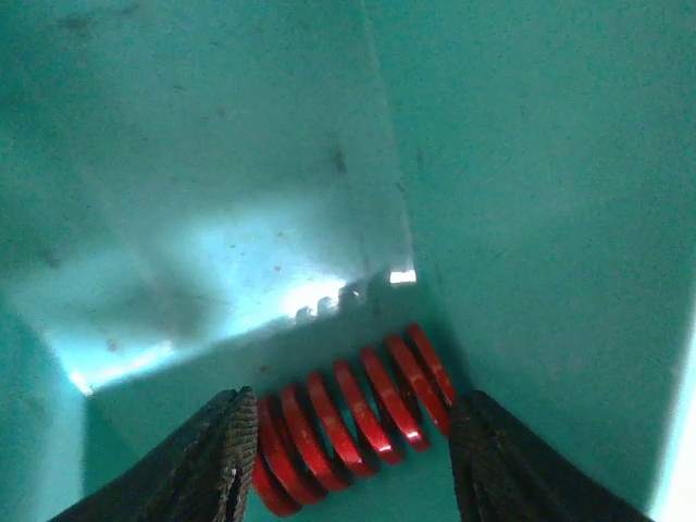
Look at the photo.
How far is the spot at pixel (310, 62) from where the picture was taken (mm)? about 85 millimeters
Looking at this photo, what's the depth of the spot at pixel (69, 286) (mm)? about 95 millimeters
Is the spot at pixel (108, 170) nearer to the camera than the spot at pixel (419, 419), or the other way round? the spot at pixel (108, 170)
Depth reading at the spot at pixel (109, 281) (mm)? about 96 millimeters
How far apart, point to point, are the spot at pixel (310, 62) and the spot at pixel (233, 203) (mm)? about 34 millimeters
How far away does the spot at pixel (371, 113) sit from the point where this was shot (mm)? about 92 millimeters
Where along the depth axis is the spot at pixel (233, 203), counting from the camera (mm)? about 94 millimeters
